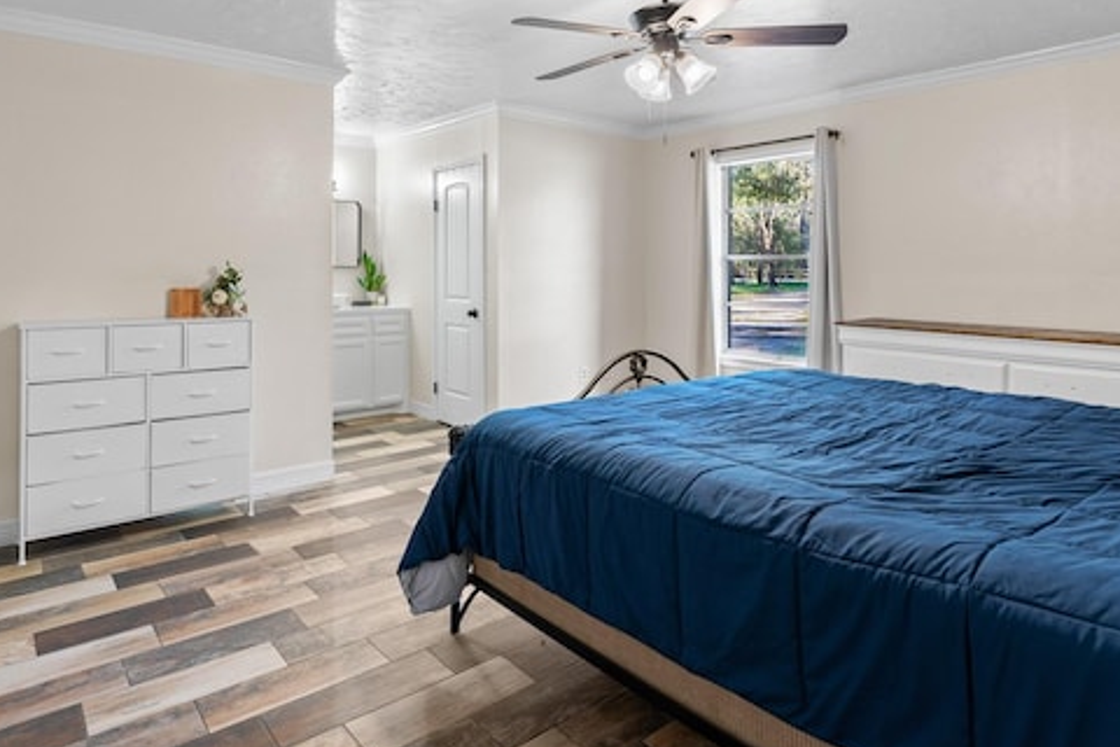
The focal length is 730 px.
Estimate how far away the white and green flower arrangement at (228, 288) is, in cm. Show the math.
Edge pixels: (225, 261), (225, 317)
Real size ≈ 30.1 cm
Size in the image = 317 - 261 = 56 px
Distance from the camera = focal length × real size / size in the image = 730 × 30.1 / 56 = 392.4 cm
